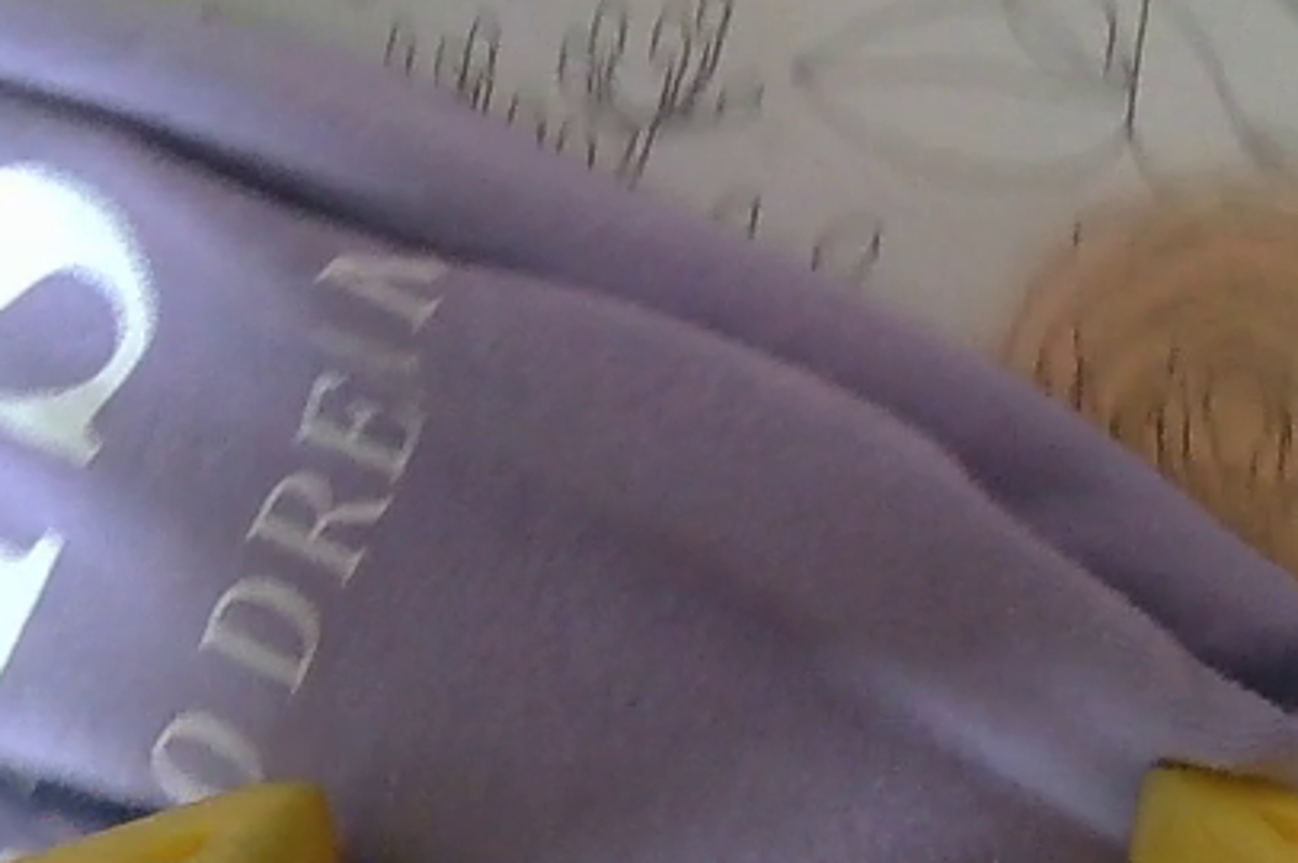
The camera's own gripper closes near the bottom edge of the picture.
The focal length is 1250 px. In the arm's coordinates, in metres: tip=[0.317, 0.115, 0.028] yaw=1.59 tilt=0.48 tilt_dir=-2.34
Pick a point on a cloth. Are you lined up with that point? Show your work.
Cloth: at (650, 490)
Going straight down, the gripper lands at: (738, 835)
Error right in the image ≈ -0.007 m
Error up in the image ≈ 0.025 m
Image right, in the arm's axes = (cos(yaw), sin(yaw)) = (cos(1.59), sin(1.59)) = (-0.019, 1.000)
Image up, in the arm's axes = (-sin(yaw), cos(yaw)) = (-1.000, -0.019)
Move = error right × image right + error up × image up = -0.007 × (-0.019, 1.000) + 0.025 × (-1.000, -0.019) = (-0.025, -0.007) m
New position = tip + move = (0.317, 0.115) + (-0.025, -0.007) = (0.292, 0.108) m
Length of the move = √((-0.025)² + (-0.007)²) = 0.026 m
Lined up (within 0.02 m)? 0.026 ≥ 0.02, so no
